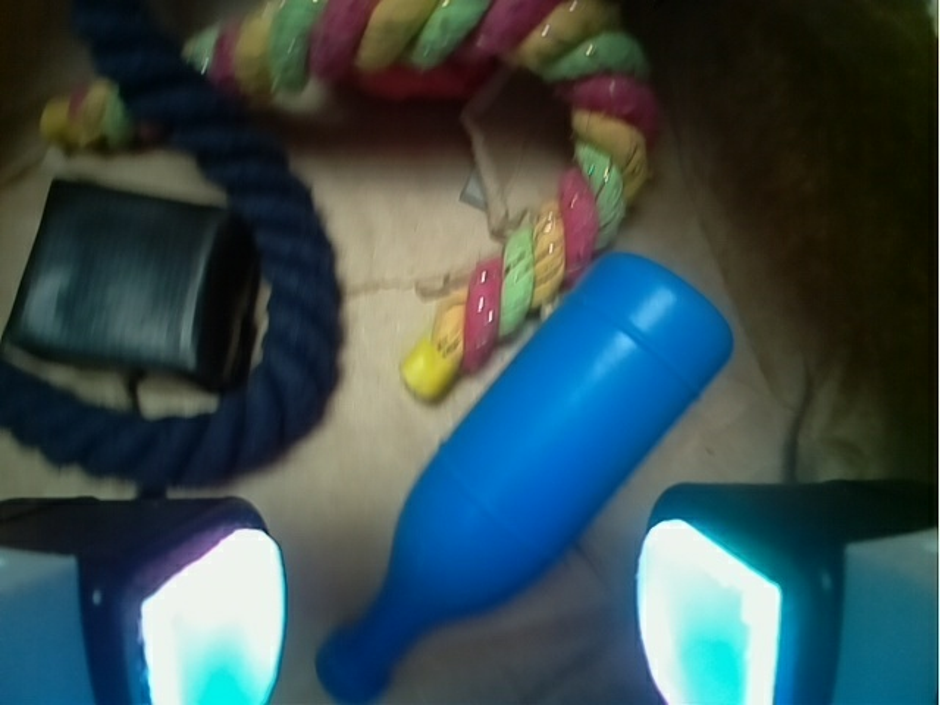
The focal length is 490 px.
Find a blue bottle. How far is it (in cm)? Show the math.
Position in the image: (635, 344)
Endpoints: (450, 438), (572, 542)
Size in pixels = sqrt((572 - 450)^2 + (542 - 438)^2) = 160 px
Real size: about 3.0 cm
Depth = focal length * real size / size in pixels = 490 * 3.0 / 160 = 9.2 cm
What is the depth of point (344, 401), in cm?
11.6
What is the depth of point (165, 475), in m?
0.106
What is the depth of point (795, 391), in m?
0.111
